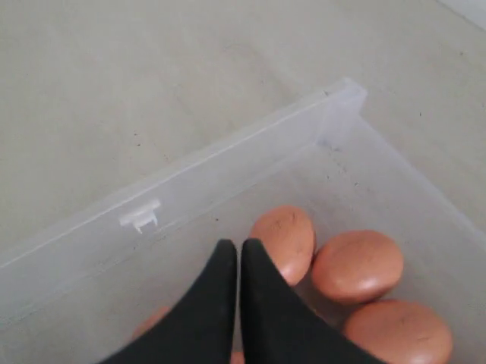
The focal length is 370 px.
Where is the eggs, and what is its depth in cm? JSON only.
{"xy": [357, 265], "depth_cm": 22.5}
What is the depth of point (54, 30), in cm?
42.0
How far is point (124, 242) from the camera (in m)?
0.263
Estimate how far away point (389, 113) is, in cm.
35.5
